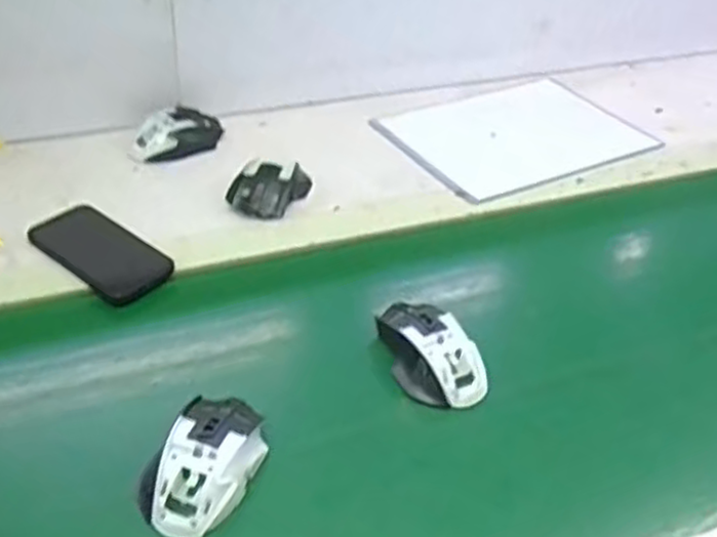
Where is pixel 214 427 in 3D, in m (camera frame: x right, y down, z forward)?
(-0.104, 0.116, 0.546)

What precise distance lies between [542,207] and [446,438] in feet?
1.150

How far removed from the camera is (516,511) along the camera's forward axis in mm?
584

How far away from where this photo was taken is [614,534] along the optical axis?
57.5 centimetres

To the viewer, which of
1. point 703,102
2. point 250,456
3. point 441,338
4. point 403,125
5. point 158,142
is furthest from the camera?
point 703,102

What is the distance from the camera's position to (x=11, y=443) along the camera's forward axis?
0.555 metres

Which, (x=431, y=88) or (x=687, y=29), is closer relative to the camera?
(x=431, y=88)

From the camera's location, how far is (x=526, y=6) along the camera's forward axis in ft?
3.230

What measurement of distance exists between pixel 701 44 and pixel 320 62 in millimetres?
607

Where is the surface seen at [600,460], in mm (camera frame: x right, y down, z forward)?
(189, 151, 606)

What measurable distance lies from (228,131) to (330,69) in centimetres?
14.5

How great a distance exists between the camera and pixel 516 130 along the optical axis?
0.963 m

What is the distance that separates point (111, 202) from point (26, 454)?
311 mm

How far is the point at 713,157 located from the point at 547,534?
570 millimetres

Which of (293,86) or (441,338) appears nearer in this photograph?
(441,338)

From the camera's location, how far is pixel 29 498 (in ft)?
1.701

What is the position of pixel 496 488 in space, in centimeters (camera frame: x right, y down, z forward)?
(10.6, 16.9, 59.0)

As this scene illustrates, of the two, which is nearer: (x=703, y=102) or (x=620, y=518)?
(x=620, y=518)

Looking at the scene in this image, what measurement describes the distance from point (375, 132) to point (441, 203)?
5.99 inches

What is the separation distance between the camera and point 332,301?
749 mm

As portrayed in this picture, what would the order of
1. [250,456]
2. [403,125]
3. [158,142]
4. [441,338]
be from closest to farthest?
1. [250,456]
2. [441,338]
3. [158,142]
4. [403,125]

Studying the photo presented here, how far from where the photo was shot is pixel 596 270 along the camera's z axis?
912mm

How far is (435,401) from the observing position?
62.4 centimetres
